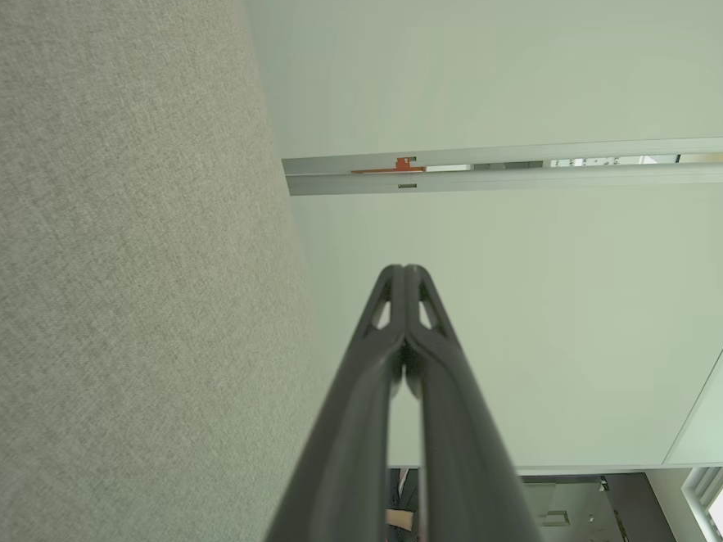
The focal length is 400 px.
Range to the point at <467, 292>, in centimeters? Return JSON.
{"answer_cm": 85.9}

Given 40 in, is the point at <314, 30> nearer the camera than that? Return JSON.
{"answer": true}

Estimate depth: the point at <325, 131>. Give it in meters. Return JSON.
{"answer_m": 0.702}

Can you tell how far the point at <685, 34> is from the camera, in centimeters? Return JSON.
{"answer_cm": 54.2}

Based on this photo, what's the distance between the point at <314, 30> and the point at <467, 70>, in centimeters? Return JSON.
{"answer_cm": 25.1}

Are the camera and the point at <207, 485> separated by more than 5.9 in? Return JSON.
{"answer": true}

